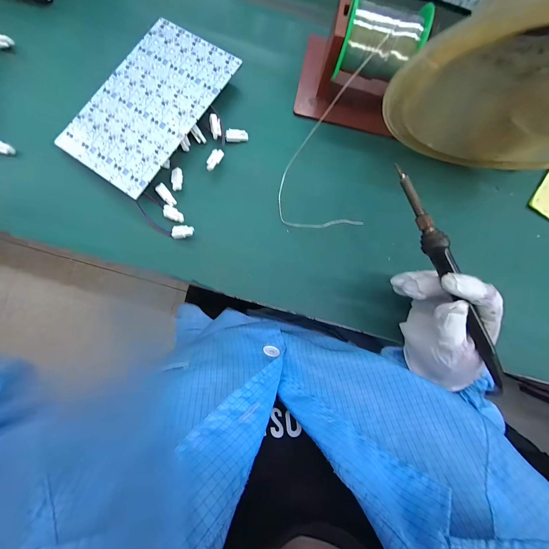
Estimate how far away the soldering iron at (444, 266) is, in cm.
22.8
